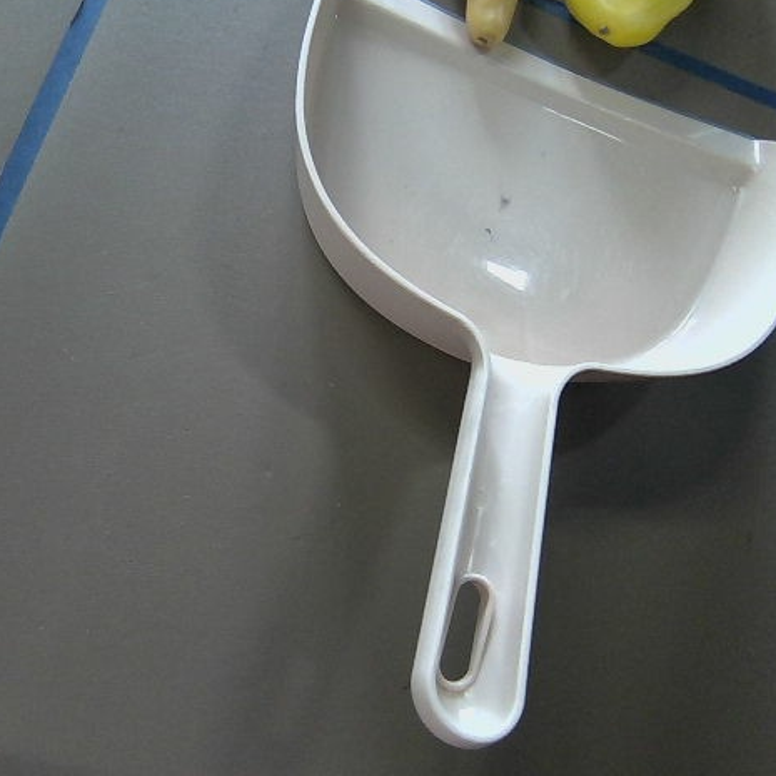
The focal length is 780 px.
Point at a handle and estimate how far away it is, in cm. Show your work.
Position in the image: (498, 491)
Edge pixels: (459, 744), (514, 361)
Span in pixels = sqrt((514 - 459)^2 + (744 - 361)^2) = 387 px
Real span: about 12.5 cm
Distance = focal length * real span / span in pixels = 780 * 12.5 / 387 = 25.2 cm
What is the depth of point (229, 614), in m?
0.296
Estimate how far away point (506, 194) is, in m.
0.350
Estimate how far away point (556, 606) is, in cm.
31.8
